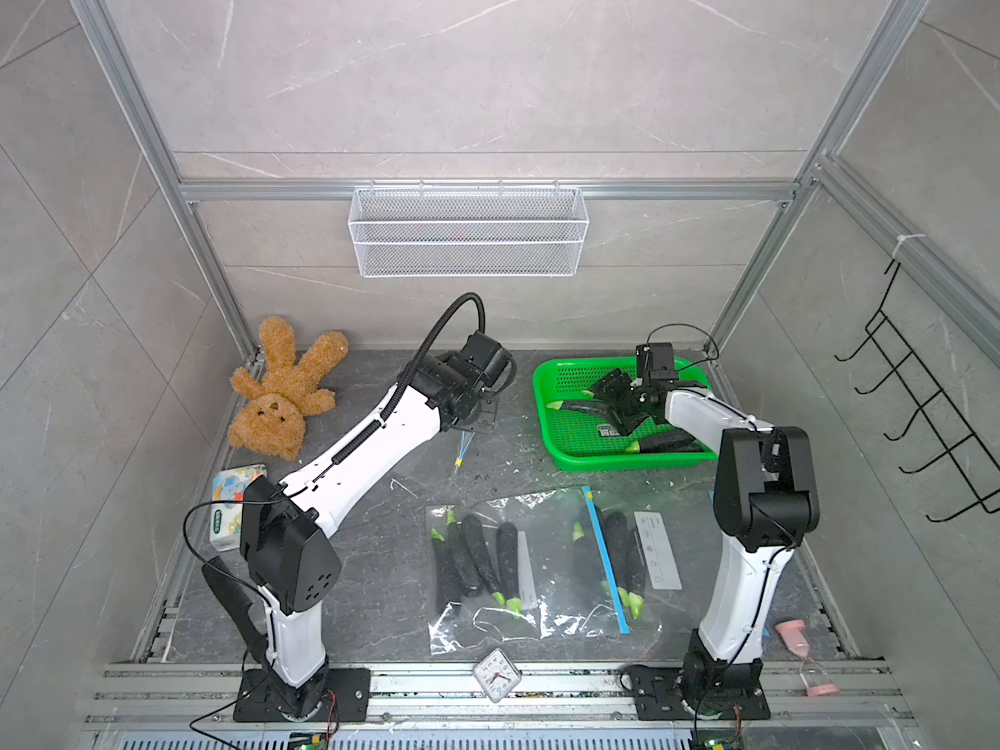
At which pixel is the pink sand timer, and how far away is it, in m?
(795, 633), 0.798 m
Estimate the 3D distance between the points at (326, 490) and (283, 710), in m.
0.43
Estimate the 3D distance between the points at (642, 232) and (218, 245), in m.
0.91
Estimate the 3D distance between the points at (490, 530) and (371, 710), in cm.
34.7
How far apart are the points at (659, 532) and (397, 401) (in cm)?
61.1
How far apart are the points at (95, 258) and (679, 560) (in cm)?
109.9
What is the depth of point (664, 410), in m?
0.76
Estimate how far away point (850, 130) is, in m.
0.84
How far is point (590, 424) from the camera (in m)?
1.08
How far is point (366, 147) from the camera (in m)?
0.89
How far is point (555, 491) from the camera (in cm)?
94.8
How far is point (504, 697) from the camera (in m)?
0.75
